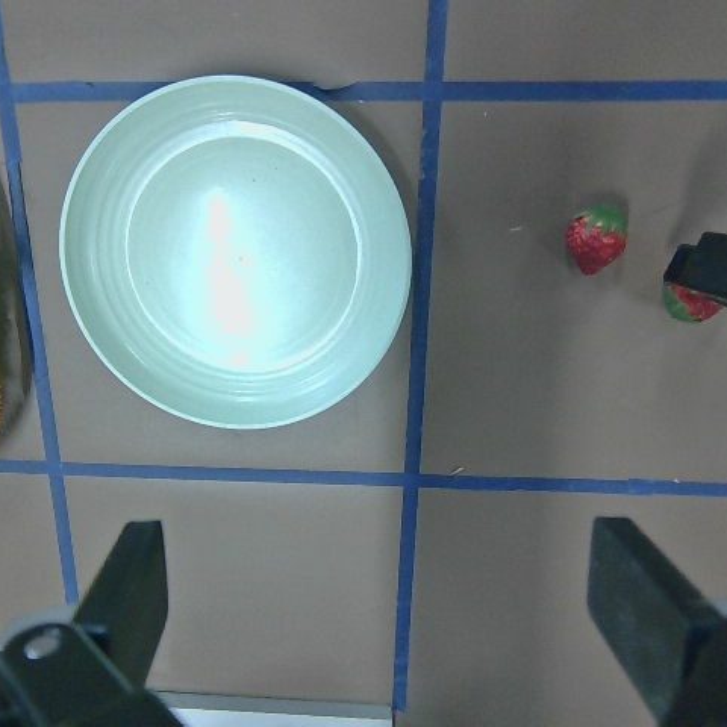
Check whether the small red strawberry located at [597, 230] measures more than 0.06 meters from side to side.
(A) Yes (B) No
B
